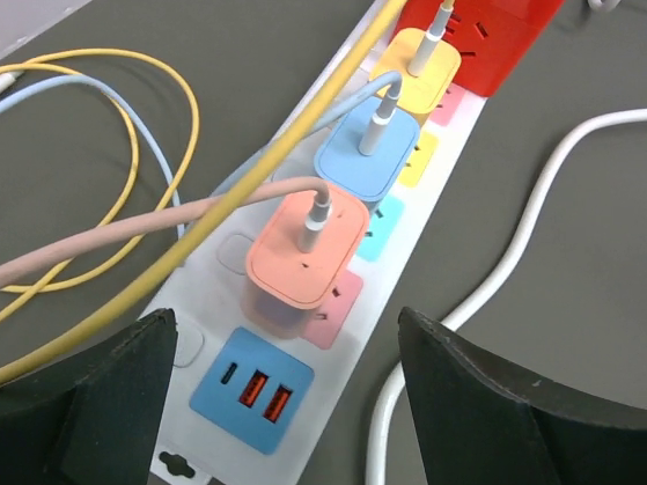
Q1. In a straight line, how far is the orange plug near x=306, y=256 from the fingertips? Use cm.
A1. 2.5 cm

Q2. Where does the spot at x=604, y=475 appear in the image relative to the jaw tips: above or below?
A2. Below

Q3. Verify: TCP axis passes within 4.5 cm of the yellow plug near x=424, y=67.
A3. No

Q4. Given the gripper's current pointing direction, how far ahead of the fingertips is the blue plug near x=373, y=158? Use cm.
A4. 4.4 cm

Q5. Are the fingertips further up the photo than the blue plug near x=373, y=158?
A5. No

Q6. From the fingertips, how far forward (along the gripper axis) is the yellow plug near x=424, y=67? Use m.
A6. 0.080 m

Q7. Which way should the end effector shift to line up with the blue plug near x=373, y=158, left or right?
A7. Right

